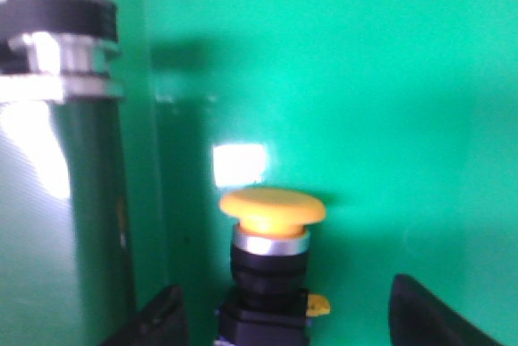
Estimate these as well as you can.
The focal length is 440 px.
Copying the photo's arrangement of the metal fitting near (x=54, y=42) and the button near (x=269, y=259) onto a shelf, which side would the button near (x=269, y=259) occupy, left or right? Right
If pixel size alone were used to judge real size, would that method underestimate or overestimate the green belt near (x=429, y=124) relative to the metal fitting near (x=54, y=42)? Underestimate
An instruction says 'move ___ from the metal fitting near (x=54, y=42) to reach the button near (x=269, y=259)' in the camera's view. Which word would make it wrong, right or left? Left
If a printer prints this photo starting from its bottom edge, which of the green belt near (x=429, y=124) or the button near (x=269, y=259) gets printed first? The button
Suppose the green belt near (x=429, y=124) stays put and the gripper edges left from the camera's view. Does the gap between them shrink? No
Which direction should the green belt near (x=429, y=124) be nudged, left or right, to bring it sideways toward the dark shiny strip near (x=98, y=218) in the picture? Left
